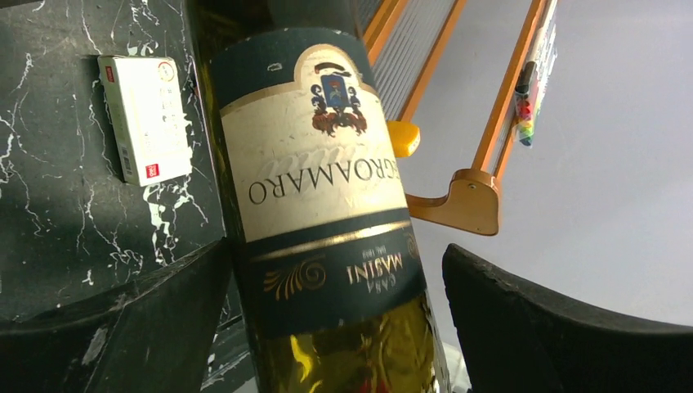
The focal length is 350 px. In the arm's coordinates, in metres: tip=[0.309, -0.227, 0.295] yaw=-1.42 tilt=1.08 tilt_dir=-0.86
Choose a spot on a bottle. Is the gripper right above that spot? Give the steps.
Bottle: pixel (340, 322)
Going straight down, the gripper lands at: (50, 151)
Offset right in the image ≈ -0.036 m (measured in the arm's xy plane; from this camera angle, the point appears right of the landing spot)
Offset up in the image ≈ -0.005 m
Image right, in the arm's axes = (cos(yaw), sin(yaw)) = (cos(-1.42), sin(-1.42)) = (0.150, -0.989)
Image up, in the arm's axes = (-sin(yaw), cos(yaw)) = (0.989, 0.150)
Move = offset right × image right + offset up × image up = -0.036 × (0.150, -0.989) + (-0.005) × (0.989, 0.150) = (-0.010, 0.035) m
Target = tip + move = (0.309, -0.227) + (-0.010, 0.035) = (0.299, -0.192) m
Length of the move = √((-0.010)² + 0.035²) = 0.036 m
Lined up (within 0.02 m)? 0.036 ≥ 0.02, so no
